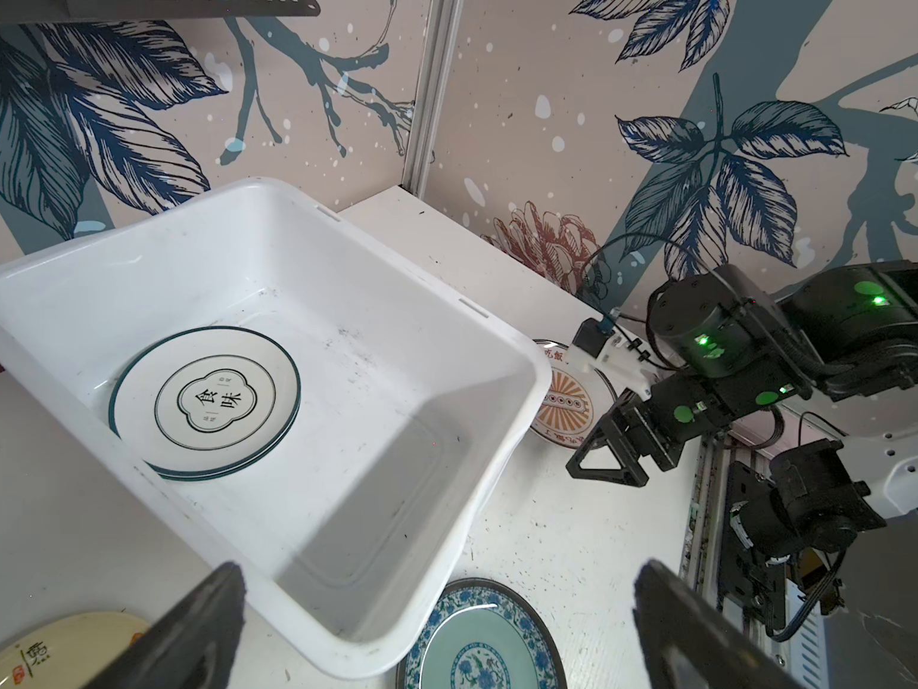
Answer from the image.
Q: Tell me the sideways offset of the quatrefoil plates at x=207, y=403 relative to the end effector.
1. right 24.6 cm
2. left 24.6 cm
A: 2
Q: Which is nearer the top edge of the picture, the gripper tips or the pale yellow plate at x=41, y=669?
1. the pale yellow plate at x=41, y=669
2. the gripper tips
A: 2
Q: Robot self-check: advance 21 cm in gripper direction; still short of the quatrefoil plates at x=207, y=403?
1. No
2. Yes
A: 2
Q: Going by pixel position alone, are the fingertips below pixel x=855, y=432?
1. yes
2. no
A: 1
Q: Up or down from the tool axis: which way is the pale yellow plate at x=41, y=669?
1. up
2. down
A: 2
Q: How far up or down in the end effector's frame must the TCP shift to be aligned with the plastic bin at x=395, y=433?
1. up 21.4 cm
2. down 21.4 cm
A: 2
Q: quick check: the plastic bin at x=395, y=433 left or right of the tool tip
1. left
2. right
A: 1
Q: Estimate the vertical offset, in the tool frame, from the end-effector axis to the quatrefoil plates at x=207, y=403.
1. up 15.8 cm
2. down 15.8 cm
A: 2
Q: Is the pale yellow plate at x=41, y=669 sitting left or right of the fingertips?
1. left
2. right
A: 1
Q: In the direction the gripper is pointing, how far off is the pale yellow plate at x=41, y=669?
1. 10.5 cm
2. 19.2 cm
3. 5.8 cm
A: 1
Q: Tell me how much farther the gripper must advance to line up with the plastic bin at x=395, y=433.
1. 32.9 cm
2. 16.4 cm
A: 1
